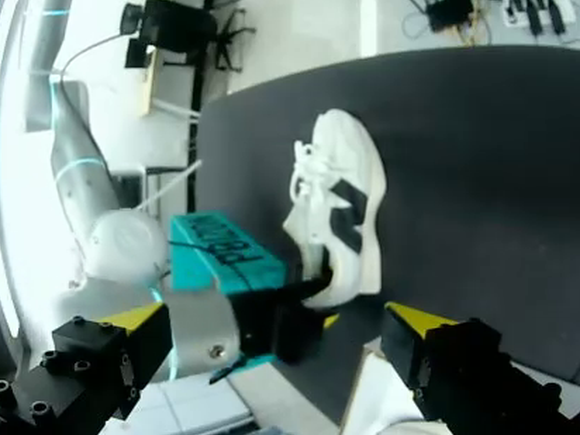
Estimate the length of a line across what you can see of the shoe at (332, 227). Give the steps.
True size: about 28.1 cm
Edges: (329, 305), (338, 110)
Size in pixels = sqrt((338 - 329)^2 + (305 - 110)^2) = 195 px
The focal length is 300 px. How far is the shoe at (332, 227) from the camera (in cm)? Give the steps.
Depth = focal length * true size / size in pixels = 300 * 28.1 / 195 = 43.2 cm
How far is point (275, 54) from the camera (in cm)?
196.3
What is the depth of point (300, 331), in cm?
30.2
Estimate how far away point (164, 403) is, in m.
2.46
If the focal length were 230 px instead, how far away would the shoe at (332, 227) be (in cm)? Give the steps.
Depth = focal length * true size / size in pixels = 230 * 28.1 / 195 = 33.1 cm
